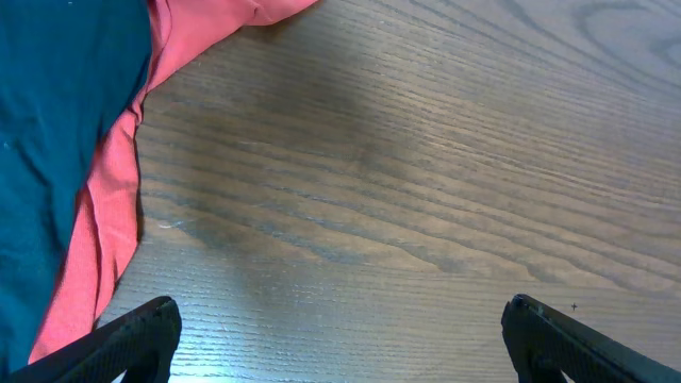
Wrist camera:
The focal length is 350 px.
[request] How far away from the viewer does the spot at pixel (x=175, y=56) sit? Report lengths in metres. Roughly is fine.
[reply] Its depth is about 0.21 m.
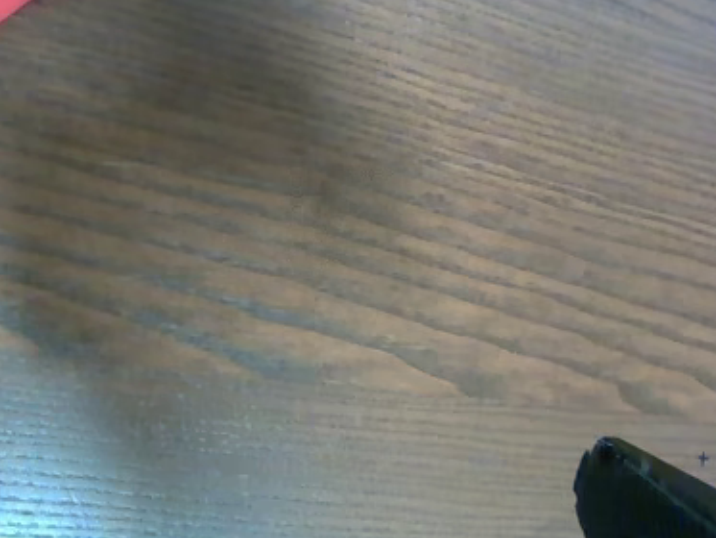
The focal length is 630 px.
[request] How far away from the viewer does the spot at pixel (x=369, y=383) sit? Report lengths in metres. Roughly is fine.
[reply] Its depth is about 0.24 m.
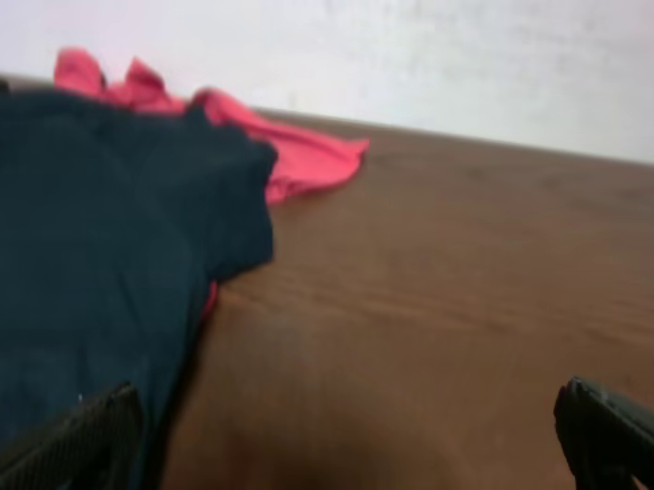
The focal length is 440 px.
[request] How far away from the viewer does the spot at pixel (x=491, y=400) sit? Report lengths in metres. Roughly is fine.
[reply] Its depth is about 0.27 m.
